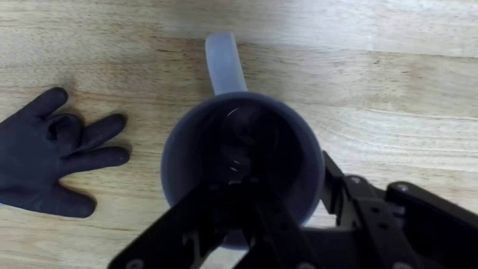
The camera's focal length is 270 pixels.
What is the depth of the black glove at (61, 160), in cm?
28.1
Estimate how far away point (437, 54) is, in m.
0.241
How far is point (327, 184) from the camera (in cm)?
15.0
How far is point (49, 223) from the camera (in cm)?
30.0
